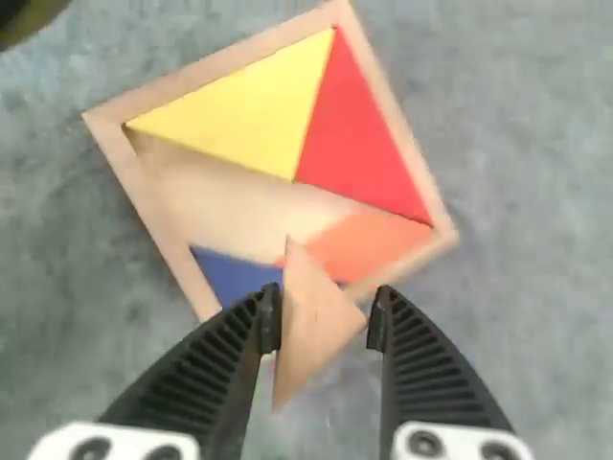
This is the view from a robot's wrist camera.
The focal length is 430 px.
<question>distance from camera to the pale tan triangle near [311, 335]?</question>
<answer>5.0 inches</answer>
<question>What is the Euclidean distance between the surface at [527, 113] and the pale tan triangle near [311, 335]?</question>
<answer>6.9 inches</answer>
<question>How far off is the surface at [322, 133] from whoever took this picture?</question>
<answer>7.4 inches</answer>
<question>Of the two, the surface at [133, 355] and the surface at [562, 319], which one is farther back?</question>
<answer>the surface at [562, 319]</answer>
<question>Estimate how far from the lens the surface at [52, 123] is.</question>
<answer>6.7 inches</answer>
<question>Checking: how far is the surface at [52, 123] from the surface at [562, 319]?</question>
<answer>10.3 inches</answer>
